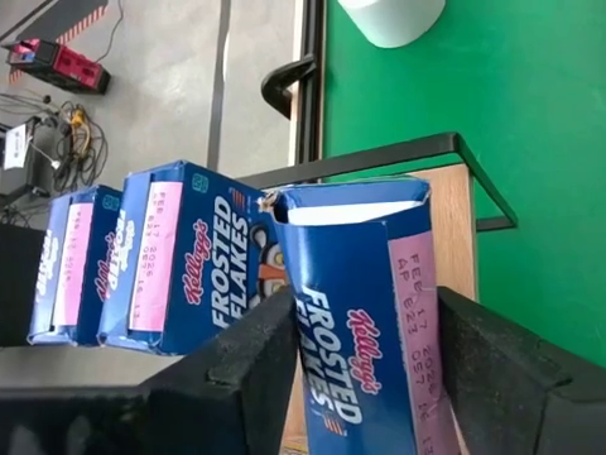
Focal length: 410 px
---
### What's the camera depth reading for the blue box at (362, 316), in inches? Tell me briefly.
3.4 inches or so.

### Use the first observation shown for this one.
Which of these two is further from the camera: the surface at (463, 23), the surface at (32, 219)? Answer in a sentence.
The surface at (32, 219) is more distant.

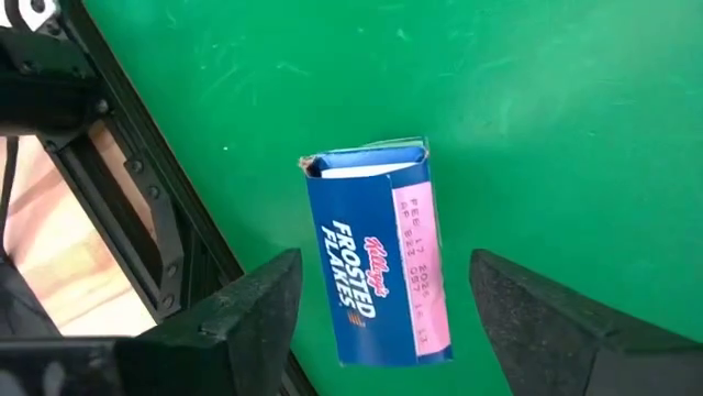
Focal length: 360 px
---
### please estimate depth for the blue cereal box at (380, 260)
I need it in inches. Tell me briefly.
4.4 inches, roughly.

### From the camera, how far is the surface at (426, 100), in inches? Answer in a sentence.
It's about 8.6 inches away.

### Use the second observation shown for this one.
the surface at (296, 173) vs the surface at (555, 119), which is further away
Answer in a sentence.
The surface at (296, 173) is further.

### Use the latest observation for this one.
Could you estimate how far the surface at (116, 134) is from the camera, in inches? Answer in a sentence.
It's about 9.3 inches away.

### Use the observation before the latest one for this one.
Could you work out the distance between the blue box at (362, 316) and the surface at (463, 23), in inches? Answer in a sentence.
It comes to 16.0 inches.

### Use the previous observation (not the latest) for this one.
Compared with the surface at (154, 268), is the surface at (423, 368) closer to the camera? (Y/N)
Y

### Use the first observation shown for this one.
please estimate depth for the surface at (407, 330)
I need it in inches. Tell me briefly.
Around 3.4 inches.

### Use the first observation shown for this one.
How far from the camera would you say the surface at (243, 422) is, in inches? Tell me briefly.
Depth: 2.4 inches.

